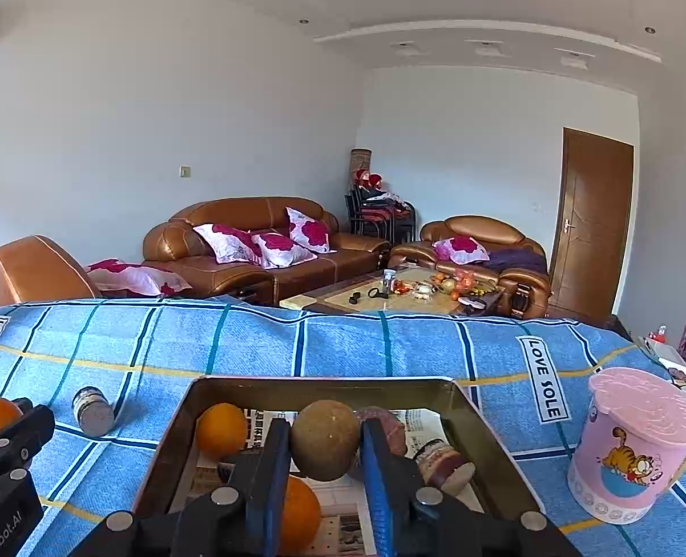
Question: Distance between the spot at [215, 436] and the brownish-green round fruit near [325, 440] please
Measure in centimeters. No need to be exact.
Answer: Around 13 cm.

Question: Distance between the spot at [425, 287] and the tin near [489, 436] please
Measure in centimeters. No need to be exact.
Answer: Around 170 cm.

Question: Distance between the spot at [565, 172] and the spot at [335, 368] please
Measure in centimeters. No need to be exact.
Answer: Around 413 cm.

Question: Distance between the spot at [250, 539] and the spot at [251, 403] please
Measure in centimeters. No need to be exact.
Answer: Around 20 cm.

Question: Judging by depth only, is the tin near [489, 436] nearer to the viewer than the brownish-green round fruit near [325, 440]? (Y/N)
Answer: N

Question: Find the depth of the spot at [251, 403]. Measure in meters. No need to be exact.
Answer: About 0.25 m.

